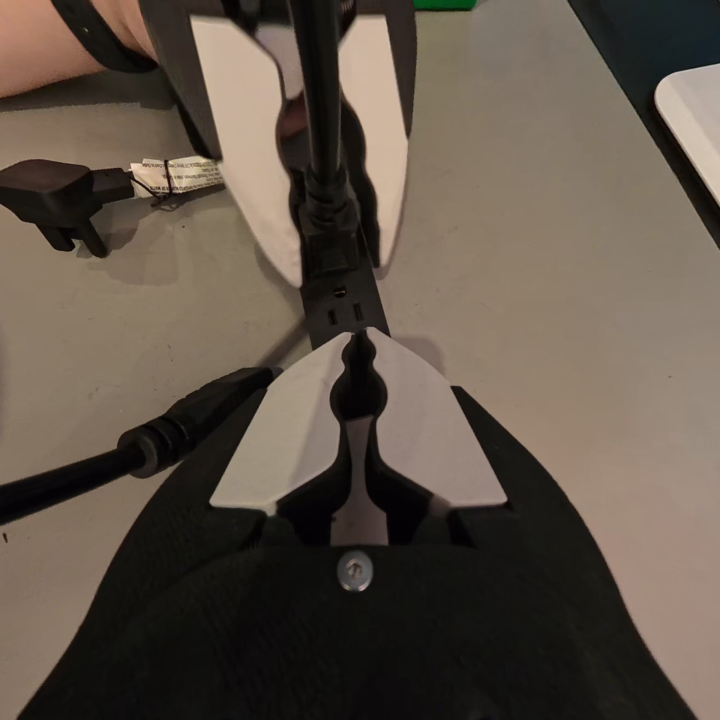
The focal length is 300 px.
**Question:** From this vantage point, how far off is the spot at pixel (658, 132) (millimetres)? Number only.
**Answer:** 207

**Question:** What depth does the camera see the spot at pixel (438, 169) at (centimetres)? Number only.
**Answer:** 19.8

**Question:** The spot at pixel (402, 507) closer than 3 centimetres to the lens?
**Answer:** No.

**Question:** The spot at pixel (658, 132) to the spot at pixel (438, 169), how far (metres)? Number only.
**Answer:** 0.156

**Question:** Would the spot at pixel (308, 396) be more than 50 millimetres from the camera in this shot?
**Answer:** Yes.

